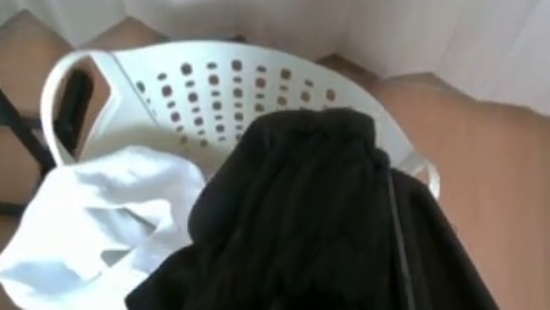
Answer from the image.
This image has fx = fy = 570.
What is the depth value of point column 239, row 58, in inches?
About 31.5 in
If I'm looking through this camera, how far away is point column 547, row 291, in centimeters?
About 97.7 cm
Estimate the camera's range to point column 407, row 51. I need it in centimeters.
About 104.9 cm
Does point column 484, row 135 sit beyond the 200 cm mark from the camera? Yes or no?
No
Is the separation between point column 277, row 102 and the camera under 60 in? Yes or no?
Yes
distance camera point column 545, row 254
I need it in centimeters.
About 100.7 cm
